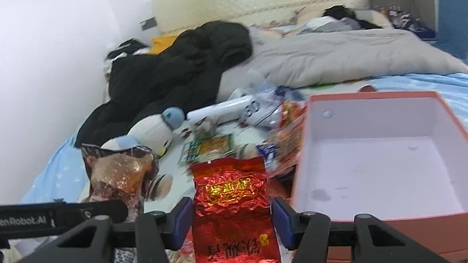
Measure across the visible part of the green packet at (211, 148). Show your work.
Actual size ≈ 14.5 cm
Endpoints: (181, 154), (233, 144)
Size in pixels = sqrt((233 - 181)^2 + (154 - 144)^2) = 53 px
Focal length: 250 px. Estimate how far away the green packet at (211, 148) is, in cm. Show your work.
Distance from the camera = focal length * actual size / size in pixels = 250 * 14.5 / 53 = 68.4 cm
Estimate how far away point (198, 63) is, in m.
0.916
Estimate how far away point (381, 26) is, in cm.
126.6
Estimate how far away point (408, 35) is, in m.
0.903
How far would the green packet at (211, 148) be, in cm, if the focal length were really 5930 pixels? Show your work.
Distance from the camera = focal length * actual size / size in pixels = 5930 * 14.5 / 53 = 1622.4 cm
